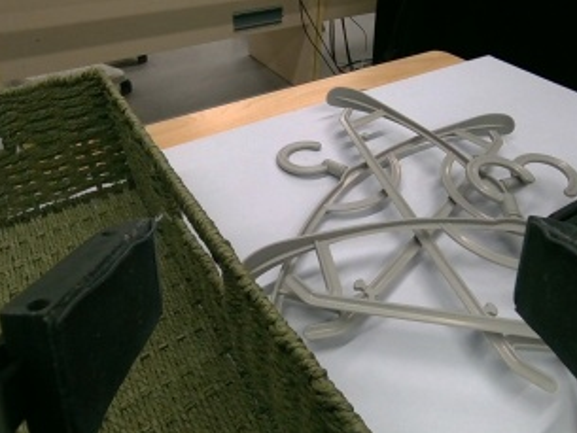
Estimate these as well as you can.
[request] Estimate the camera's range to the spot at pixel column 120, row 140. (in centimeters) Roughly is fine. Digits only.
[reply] 36
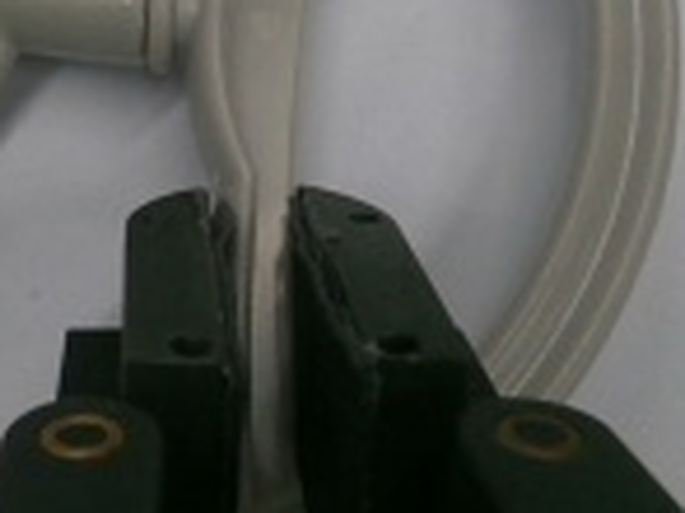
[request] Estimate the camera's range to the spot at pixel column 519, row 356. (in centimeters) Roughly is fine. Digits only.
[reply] 10
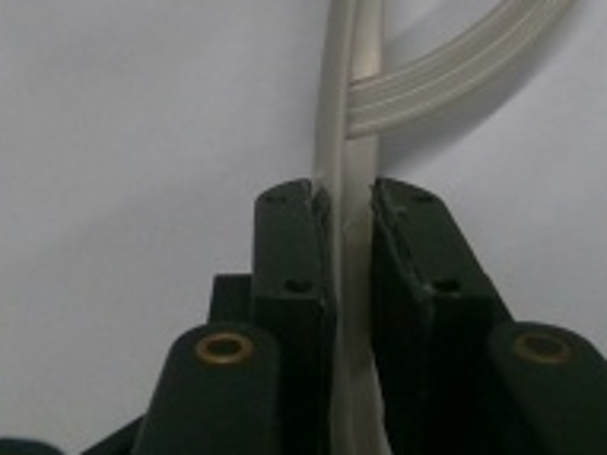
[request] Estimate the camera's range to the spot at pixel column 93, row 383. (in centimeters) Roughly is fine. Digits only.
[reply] 11
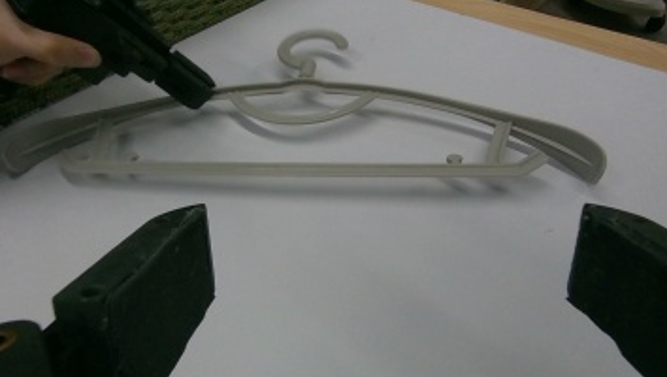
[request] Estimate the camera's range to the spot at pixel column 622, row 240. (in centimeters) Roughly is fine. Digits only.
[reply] 8
